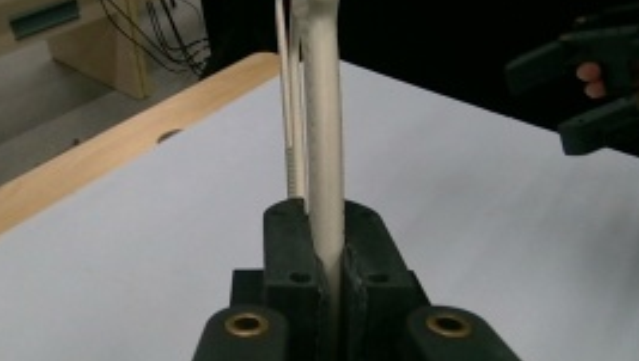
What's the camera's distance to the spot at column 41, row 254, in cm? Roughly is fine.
41 cm.
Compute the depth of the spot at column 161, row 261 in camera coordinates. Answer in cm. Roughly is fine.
42 cm.
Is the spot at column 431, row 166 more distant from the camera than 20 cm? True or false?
True.
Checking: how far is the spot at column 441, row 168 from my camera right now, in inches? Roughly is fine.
21 in.
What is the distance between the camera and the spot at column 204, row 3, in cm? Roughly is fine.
153 cm.
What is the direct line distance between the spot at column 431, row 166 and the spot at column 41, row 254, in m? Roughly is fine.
0.38 m.
